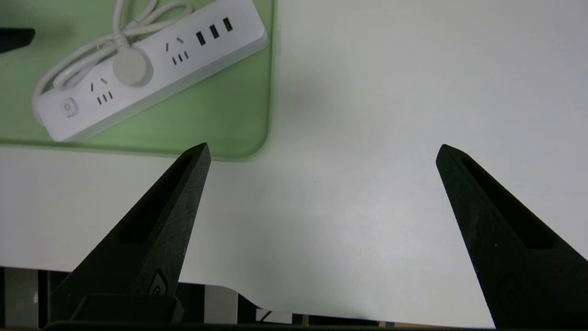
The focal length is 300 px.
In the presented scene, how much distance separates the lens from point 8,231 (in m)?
0.34

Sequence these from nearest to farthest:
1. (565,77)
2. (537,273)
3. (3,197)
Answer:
(537,273) → (565,77) → (3,197)

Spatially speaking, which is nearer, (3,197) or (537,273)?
(537,273)

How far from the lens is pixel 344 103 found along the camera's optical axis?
306mm

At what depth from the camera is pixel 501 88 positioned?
29.7cm

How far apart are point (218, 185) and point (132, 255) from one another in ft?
0.83

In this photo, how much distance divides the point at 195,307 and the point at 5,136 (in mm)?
313

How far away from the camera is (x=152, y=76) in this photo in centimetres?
27.8

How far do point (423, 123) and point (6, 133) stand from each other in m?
0.45

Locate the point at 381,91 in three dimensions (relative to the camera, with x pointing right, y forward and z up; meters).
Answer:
(0.086, 0.303, 0.078)

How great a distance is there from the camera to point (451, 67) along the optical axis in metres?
0.30

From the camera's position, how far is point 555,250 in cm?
7.1

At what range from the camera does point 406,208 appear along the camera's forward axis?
1.021 feet

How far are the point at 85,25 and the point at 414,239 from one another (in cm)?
41.2

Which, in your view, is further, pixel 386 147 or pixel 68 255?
pixel 68 255

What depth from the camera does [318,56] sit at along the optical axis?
0.996 ft

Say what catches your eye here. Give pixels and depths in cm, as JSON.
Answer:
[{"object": "white power strip", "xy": [151, 60], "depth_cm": 27.8}]

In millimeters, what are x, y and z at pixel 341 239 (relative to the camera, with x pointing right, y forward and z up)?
(48, 318, -76)
